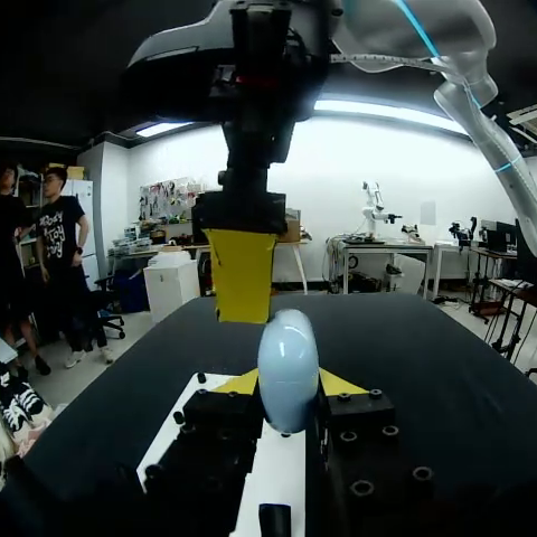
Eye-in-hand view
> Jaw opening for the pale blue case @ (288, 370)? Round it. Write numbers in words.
One inch
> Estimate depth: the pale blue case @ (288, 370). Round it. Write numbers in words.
Three inches
